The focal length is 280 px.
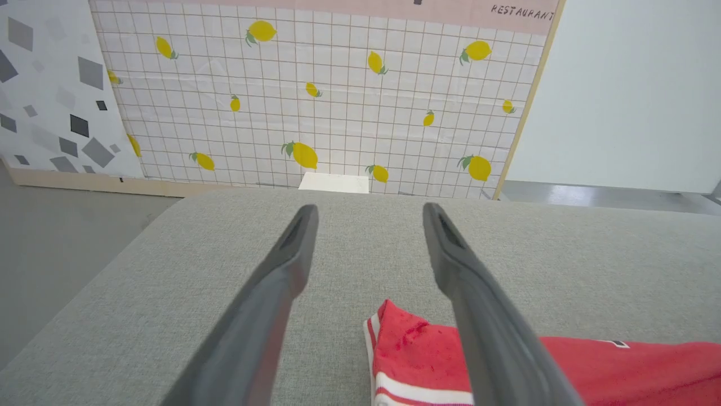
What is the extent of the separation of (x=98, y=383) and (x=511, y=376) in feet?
0.880

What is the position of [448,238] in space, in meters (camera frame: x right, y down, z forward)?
(0.029, 0.015, 0.090)

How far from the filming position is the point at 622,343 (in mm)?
214

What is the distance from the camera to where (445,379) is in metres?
0.180

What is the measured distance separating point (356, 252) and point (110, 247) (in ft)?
2.933

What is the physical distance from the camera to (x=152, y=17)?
0.710m

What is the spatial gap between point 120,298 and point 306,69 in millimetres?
701

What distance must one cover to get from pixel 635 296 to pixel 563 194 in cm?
110.3

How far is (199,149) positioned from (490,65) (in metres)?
0.948

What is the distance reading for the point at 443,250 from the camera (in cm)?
8.6

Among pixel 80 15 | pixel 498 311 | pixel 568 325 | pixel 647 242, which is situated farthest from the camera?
pixel 80 15

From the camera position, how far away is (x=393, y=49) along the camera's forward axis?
0.754m

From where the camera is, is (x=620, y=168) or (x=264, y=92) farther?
(x=620, y=168)

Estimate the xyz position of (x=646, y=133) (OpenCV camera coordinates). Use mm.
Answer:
(1132, -234, 1029)

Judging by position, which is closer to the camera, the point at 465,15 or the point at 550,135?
the point at 465,15

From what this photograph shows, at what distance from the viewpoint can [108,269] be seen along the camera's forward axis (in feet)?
0.939

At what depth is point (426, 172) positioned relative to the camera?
943mm

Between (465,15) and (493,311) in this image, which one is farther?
(465,15)

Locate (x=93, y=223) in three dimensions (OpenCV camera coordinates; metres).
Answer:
(-0.891, 0.104, 0.884)

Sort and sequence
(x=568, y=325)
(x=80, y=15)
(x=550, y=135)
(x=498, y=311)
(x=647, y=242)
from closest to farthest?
(x=498, y=311), (x=568, y=325), (x=647, y=242), (x=80, y=15), (x=550, y=135)

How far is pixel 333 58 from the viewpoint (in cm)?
76.5

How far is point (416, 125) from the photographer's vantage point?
0.862 meters

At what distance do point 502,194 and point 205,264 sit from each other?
3.878 feet
